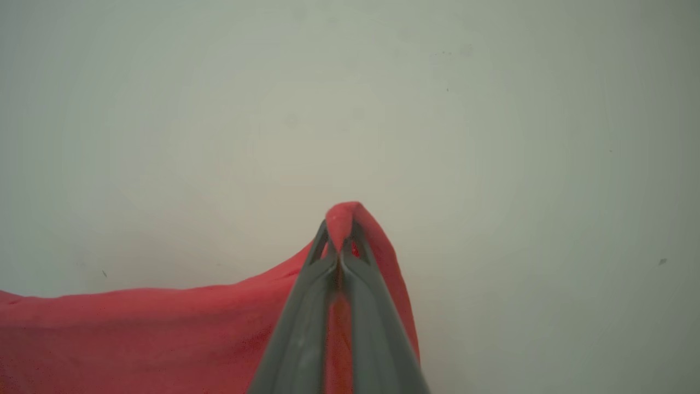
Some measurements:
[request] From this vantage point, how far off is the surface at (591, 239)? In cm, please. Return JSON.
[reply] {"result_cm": 20}
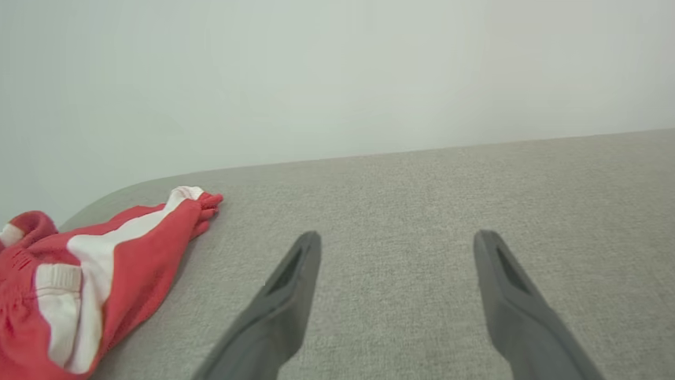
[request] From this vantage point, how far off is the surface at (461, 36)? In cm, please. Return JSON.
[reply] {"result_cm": 50}
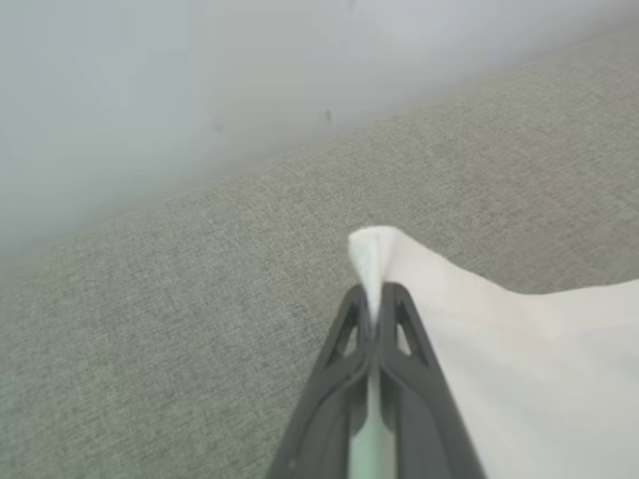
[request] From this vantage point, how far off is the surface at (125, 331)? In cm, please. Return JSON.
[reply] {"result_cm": 16}
